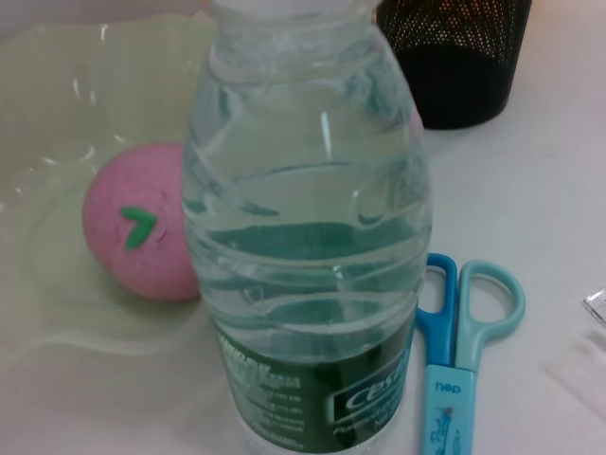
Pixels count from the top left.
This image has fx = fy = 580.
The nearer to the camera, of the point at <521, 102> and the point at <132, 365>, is the point at <132, 365>.
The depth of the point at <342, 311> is 14.1 centimeters.
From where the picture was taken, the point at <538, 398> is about 21.5 centimeters away.
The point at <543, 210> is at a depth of 27.9 centimeters.
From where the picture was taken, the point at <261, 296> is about 13.9 centimeters away.
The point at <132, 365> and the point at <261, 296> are 11.9 centimeters apart.
